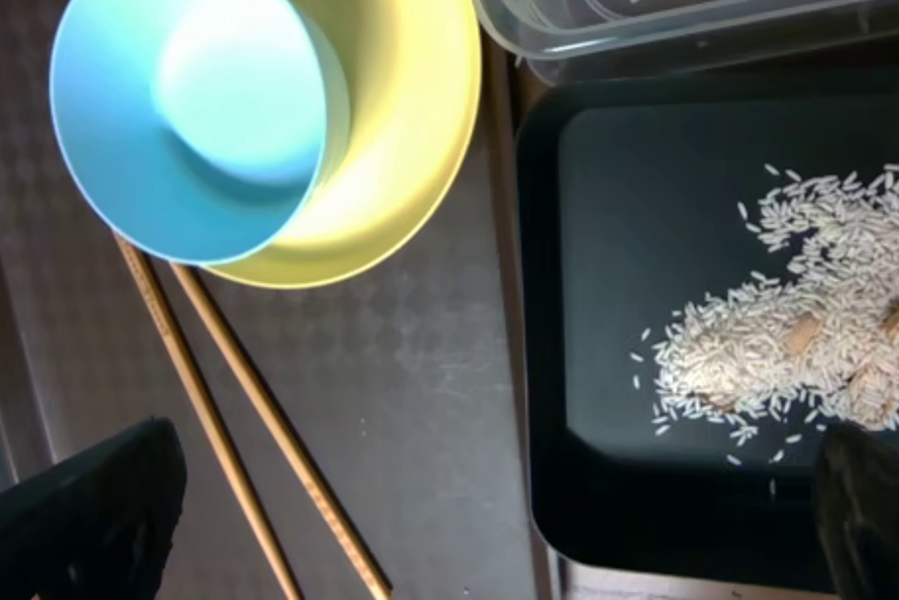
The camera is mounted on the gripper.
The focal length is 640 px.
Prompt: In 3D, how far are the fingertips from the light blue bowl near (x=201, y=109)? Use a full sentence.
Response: Measured from the fingertips, the light blue bowl near (x=201, y=109) is 9.9in away.

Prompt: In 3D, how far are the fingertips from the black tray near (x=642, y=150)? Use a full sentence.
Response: Measured from the fingertips, the black tray near (x=642, y=150) is 7.1in away.

